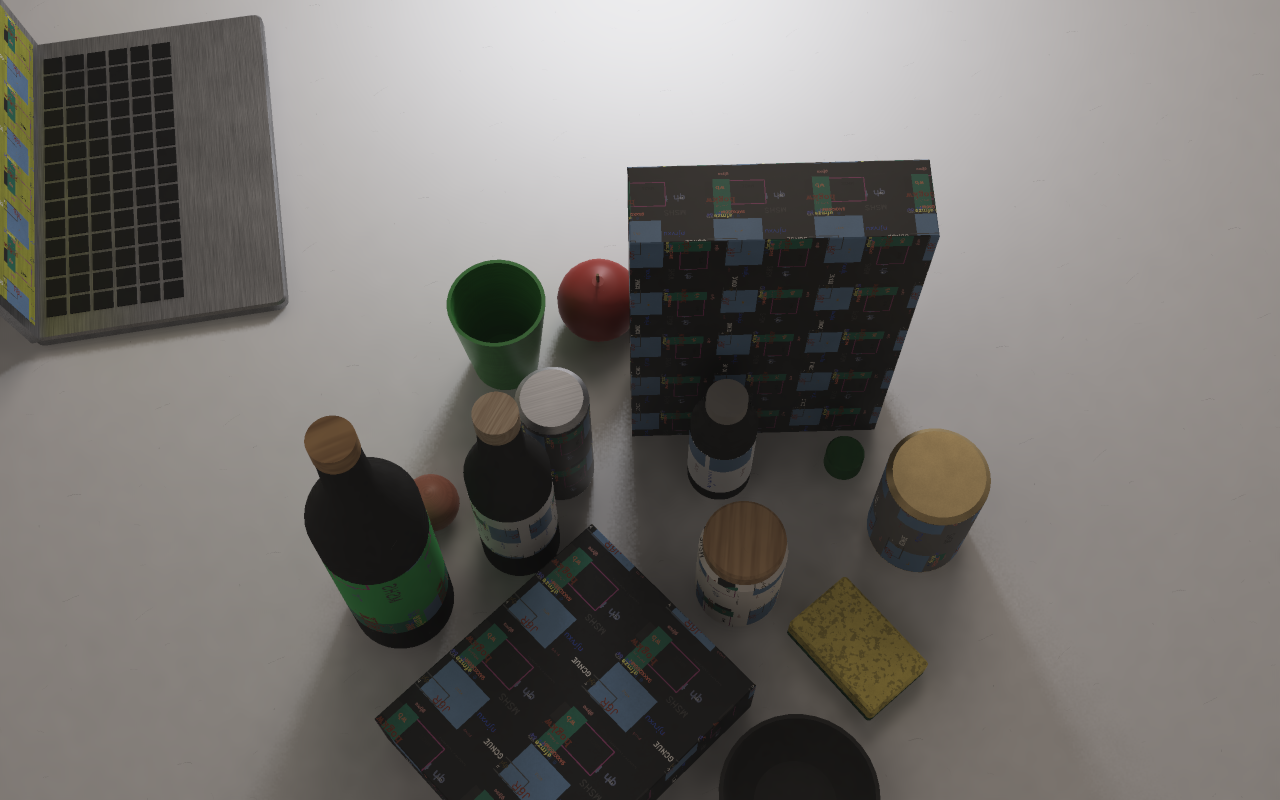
Question: Work out how far point 931,710 is from the camera's viewpoint.
Answer: approximately 1113 millimeters

Question: Judging from the image, how far is the cylinder at pixel 844,457 from the jar at pixel 740,563?
Answer: approximately 172 millimeters

Question: Estimate depth: the cylinder at pixel 844,457.
Answer: approximately 1177 millimeters

Question: hey which is further back, the jar at pixel 740,563 or the laptop at pixel 137,180
Answer: the laptop

Question: What is the distance between the camera and the bottle at pixel 375,539?
Answer: approximately 952 millimeters

Question: Can you see whether point 427,53 or point 205,592 is farther from the camera?
Answer: point 427,53

